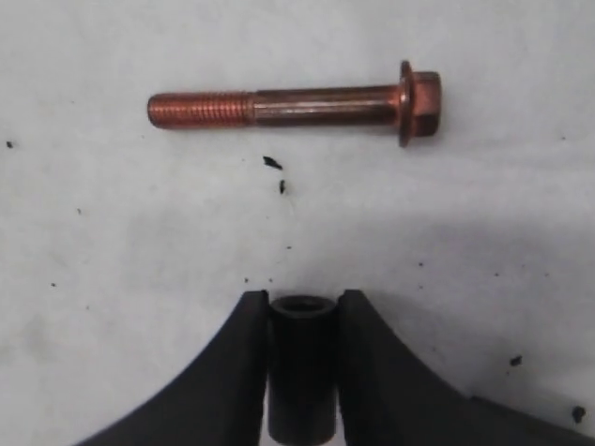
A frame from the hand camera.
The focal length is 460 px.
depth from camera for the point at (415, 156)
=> Looks like 0.119 metres.
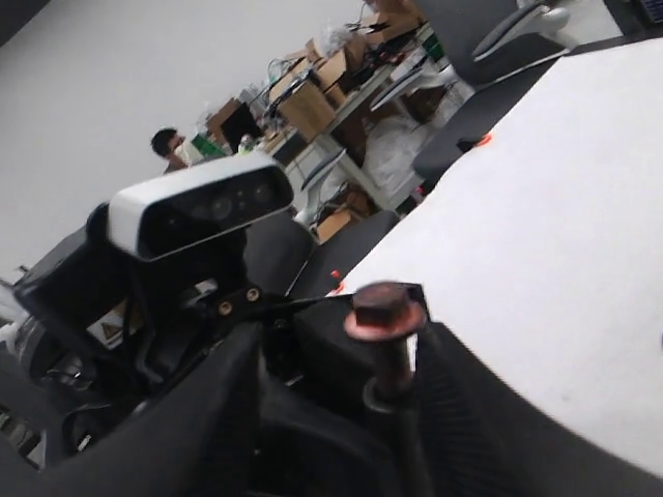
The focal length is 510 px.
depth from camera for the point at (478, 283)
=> Looks like 0.478 metres.
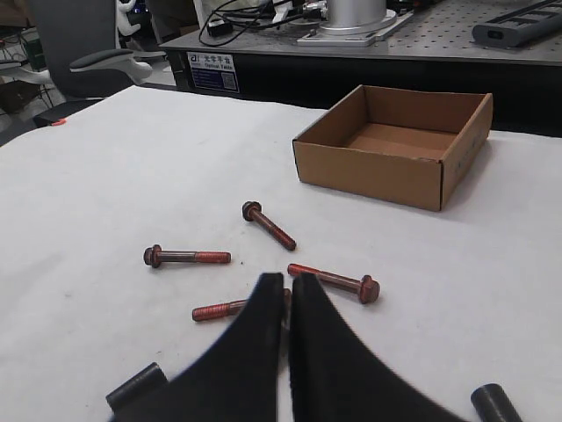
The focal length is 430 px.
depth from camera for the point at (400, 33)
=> Looks like 0.650 metres.
